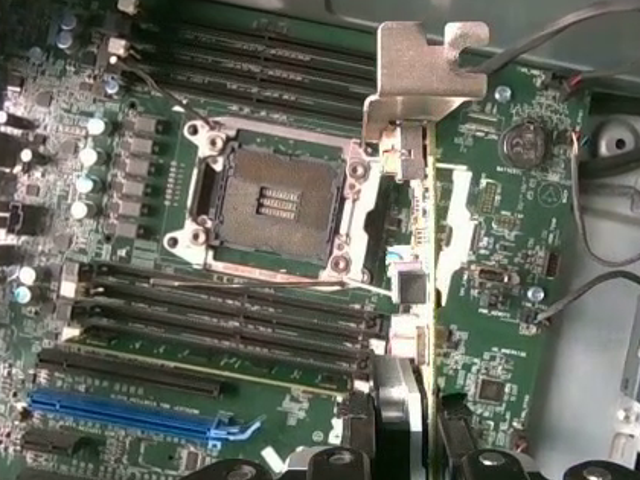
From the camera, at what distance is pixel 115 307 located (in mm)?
301

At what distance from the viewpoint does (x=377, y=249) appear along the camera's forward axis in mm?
295

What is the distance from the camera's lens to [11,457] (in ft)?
1.03

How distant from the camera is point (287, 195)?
29.6 centimetres

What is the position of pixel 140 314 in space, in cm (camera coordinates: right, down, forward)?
(-8.7, 3.6, 30.2)

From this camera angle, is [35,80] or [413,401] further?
[35,80]

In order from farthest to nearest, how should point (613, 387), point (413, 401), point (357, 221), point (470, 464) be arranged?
point (613, 387) → point (357, 221) → point (413, 401) → point (470, 464)

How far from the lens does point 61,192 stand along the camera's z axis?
30.6cm

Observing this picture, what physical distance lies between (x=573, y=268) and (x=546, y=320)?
0.04 metres

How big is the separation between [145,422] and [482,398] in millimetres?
167

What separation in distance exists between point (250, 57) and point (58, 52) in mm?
95

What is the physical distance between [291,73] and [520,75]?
0.371ft

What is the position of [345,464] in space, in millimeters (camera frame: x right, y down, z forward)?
(5, 39, 105)

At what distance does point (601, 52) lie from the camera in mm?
253

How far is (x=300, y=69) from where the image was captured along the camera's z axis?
0.962 feet

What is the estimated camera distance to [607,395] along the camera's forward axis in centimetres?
30.8

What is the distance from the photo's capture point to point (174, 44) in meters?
0.30

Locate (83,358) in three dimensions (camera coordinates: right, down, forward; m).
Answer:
(-0.115, 0.058, 0.302)

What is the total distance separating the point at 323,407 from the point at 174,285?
9.5 centimetres

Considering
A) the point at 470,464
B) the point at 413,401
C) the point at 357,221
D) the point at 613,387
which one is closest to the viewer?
the point at 470,464

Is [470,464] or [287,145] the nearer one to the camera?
[470,464]

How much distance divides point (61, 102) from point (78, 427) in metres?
0.16

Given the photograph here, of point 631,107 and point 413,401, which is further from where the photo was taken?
point 631,107
